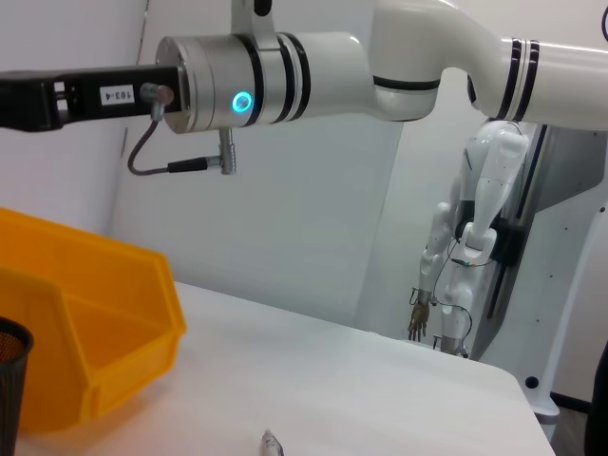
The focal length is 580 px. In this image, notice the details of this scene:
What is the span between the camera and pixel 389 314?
2.650 metres

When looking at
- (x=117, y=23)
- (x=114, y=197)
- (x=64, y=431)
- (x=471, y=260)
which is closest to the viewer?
(x=64, y=431)

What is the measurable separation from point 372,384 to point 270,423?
0.551 feet

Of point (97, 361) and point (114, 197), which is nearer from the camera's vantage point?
point (97, 361)

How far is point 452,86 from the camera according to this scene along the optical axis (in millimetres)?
2500

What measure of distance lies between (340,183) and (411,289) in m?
1.875

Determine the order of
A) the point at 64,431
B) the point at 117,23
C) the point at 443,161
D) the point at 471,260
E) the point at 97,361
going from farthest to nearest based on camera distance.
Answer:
the point at 443,161, the point at 471,260, the point at 117,23, the point at 97,361, the point at 64,431

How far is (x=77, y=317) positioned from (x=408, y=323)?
7.373ft

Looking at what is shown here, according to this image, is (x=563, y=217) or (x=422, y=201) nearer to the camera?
(x=563, y=217)

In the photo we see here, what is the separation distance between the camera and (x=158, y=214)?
0.877 metres

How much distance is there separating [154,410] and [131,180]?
1.540ft

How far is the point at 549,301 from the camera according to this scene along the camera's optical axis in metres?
1.930

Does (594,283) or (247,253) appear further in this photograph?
(594,283)

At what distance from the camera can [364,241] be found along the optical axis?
2.738 feet

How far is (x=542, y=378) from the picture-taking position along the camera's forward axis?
1.968 metres

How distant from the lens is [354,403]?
0.582 m

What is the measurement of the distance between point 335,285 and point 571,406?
2.403 m

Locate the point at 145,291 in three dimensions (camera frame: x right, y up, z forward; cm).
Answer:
(-13.4, -5.4, 51.1)

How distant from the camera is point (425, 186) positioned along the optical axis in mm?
2574

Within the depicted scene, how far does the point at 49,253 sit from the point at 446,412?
0.424 meters

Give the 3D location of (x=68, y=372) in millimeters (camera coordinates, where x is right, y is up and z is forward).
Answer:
(-152, -95, 389)

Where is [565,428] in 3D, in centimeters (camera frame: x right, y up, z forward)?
(115.9, -86.1, 252.9)

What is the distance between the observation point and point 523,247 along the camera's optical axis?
193.7 centimetres
